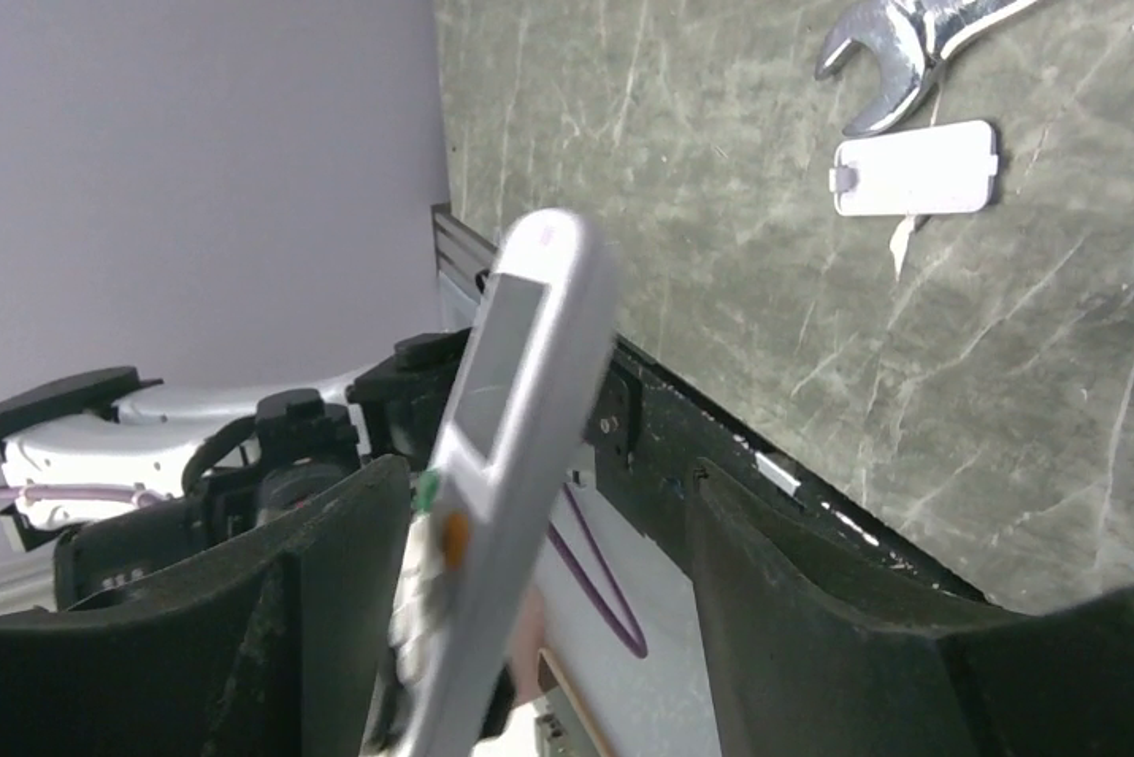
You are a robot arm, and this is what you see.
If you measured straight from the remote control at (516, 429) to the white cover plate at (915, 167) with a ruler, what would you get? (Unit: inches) approximately 7.2 inches
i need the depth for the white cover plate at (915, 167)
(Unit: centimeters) approximately 23.1 centimeters
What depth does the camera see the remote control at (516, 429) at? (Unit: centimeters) approximately 12.7 centimeters
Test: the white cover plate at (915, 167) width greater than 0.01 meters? yes
